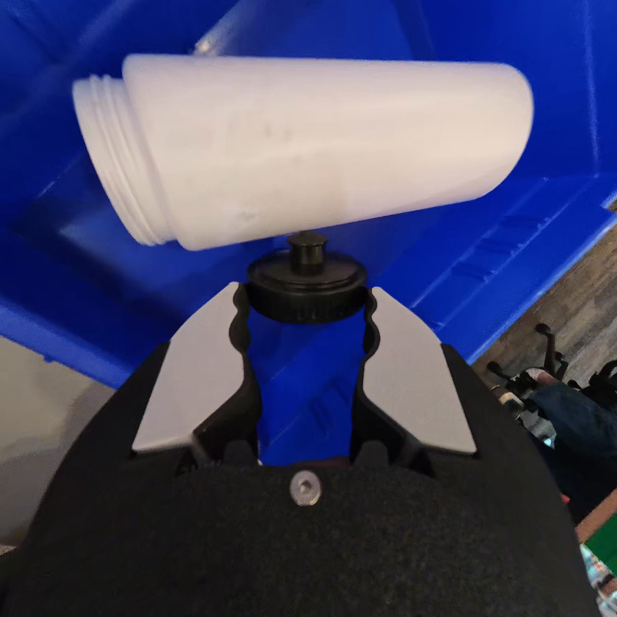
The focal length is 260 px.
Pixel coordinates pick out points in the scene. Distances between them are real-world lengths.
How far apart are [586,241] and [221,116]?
0.195 meters

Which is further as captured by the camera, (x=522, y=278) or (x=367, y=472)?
(x=522, y=278)

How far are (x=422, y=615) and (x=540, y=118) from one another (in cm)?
23.9

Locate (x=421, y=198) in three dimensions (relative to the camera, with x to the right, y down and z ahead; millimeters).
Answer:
(60, -59, 138)

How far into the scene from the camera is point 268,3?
5.38 inches

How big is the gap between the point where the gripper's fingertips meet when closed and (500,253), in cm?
13.1

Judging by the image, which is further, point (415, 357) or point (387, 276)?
point (387, 276)

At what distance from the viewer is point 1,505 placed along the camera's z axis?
18.4 cm

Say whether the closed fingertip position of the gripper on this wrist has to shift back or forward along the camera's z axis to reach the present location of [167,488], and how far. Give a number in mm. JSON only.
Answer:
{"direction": "back", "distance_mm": 94}

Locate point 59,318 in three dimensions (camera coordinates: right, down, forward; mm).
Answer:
(-115, 5, 120)

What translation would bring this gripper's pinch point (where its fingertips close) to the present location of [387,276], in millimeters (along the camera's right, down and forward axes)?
(67, -17, 75)

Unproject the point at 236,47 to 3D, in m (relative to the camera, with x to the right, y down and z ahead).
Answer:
(-0.039, -0.140, 0.139)

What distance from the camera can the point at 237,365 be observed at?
0.079m

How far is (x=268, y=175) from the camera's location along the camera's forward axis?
0.334 ft

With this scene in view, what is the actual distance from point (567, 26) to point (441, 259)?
125 mm

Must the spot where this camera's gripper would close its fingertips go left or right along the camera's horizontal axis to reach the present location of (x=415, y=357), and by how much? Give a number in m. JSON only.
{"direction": "right", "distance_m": 0.035}

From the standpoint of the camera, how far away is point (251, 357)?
0.211 meters

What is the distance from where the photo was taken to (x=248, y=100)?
94mm

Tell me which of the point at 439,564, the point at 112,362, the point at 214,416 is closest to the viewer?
the point at 439,564

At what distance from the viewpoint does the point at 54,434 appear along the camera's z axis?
179 mm

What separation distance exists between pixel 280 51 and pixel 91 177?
0.125 m

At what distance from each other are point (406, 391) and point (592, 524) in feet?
4.288

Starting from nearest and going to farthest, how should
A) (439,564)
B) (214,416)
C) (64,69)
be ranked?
(439,564)
(214,416)
(64,69)

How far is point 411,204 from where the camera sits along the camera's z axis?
0.458 ft

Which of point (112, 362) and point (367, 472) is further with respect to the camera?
point (112, 362)

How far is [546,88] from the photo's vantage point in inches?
5.82

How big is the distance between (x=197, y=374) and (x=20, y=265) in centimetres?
12.2
